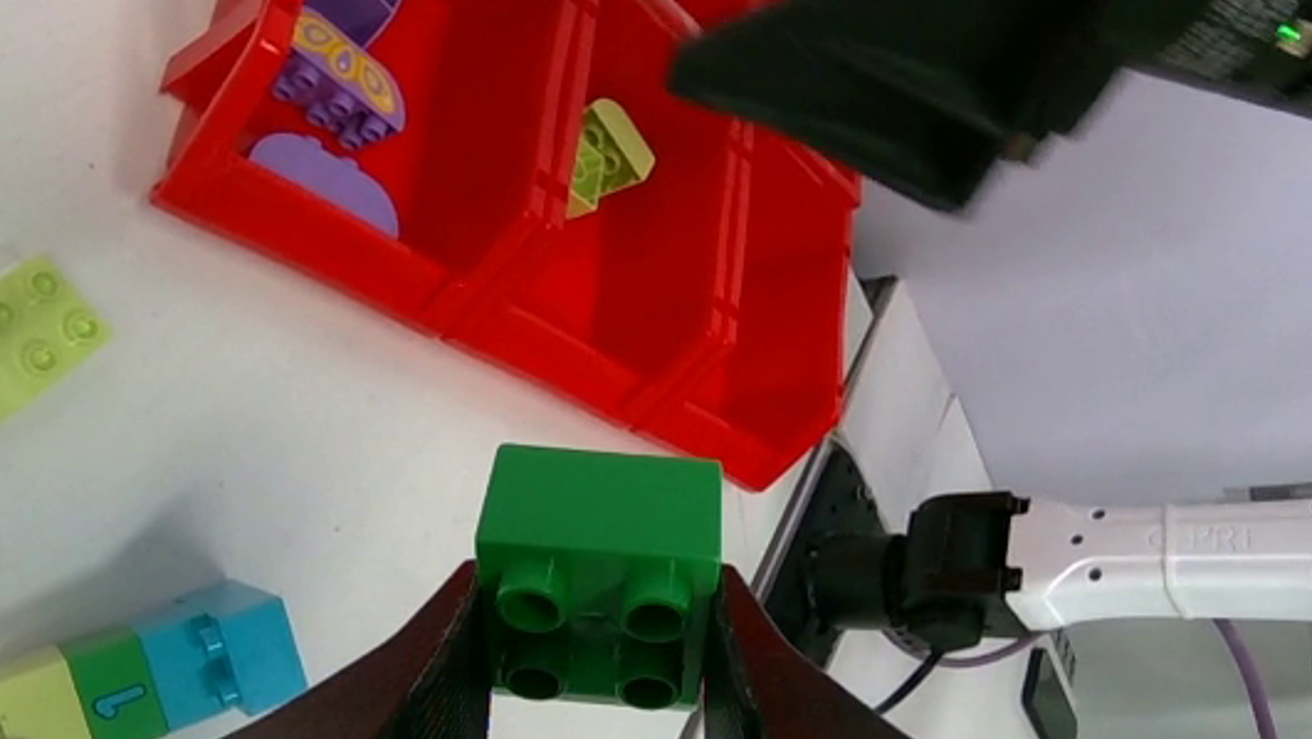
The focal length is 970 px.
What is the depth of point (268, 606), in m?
0.290
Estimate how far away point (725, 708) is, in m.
0.109
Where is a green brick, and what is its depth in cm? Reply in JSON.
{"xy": [596, 577], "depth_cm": 12.4}
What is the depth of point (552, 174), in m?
0.376
